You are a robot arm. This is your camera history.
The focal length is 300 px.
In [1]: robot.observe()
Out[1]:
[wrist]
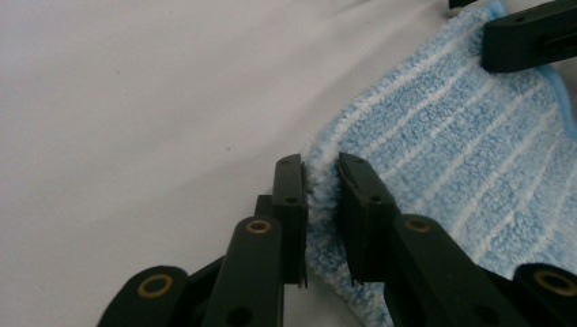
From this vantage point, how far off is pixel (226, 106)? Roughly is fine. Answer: 12 centimeters
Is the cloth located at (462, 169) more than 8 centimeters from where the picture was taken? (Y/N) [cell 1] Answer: Y
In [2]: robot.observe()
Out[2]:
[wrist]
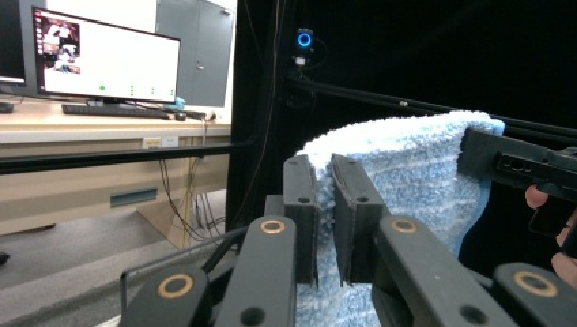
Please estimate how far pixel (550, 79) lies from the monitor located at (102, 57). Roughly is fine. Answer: 175 centimeters
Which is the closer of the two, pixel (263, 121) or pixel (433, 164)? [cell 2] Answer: Pixel (433, 164)
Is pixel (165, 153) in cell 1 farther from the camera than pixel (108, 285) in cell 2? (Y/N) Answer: N
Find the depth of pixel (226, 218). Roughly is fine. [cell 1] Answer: 11 centimeters
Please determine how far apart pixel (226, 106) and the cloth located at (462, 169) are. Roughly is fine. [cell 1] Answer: 10 centimeters
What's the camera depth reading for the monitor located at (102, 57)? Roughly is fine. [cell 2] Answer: 140 centimeters
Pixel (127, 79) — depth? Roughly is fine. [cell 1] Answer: 12 centimeters
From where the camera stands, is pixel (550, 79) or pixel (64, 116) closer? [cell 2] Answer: Pixel (550, 79)
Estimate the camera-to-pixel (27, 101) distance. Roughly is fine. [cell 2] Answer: 129 centimeters
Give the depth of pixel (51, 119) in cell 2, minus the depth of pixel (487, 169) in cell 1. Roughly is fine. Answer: 101 centimeters
